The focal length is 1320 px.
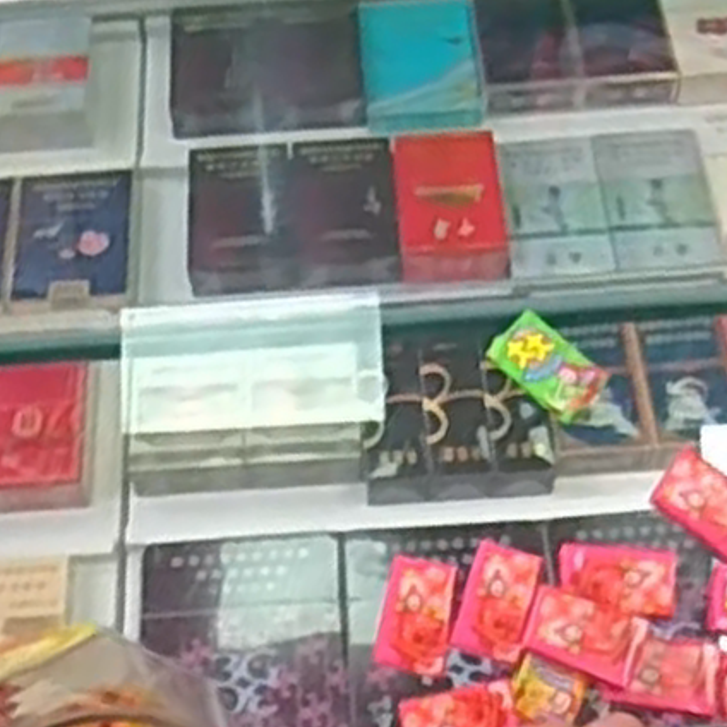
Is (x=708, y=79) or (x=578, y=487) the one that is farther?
(x=708, y=79)

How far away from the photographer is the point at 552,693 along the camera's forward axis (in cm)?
40.0

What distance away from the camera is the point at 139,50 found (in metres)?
0.782

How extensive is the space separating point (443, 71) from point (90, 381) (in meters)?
0.276

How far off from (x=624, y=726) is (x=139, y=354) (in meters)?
0.361

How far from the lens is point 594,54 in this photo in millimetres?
766

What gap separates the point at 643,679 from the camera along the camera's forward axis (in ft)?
1.307

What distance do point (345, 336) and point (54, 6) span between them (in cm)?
30.3

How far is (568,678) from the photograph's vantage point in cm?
40.0

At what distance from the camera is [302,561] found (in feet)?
1.969

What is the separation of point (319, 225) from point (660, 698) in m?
0.359

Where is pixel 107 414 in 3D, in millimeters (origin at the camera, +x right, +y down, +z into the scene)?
(-125, 25, 641)

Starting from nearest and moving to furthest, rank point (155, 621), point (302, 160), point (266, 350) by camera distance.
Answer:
point (155, 621), point (266, 350), point (302, 160)

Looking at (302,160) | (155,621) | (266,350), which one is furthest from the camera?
(302,160)

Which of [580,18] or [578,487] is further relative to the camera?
[580,18]

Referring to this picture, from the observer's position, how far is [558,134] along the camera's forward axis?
73.6 cm

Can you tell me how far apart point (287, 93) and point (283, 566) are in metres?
0.289

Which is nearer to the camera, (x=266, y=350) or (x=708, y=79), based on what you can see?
(x=266, y=350)

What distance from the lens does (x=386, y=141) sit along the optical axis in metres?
0.731

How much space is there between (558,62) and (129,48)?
247 mm

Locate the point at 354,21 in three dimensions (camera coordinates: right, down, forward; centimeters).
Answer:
(-0.6, -19.7, 78.4)

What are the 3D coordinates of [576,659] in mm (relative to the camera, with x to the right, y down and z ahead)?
(65, 90, 395)

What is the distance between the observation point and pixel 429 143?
2.404 ft
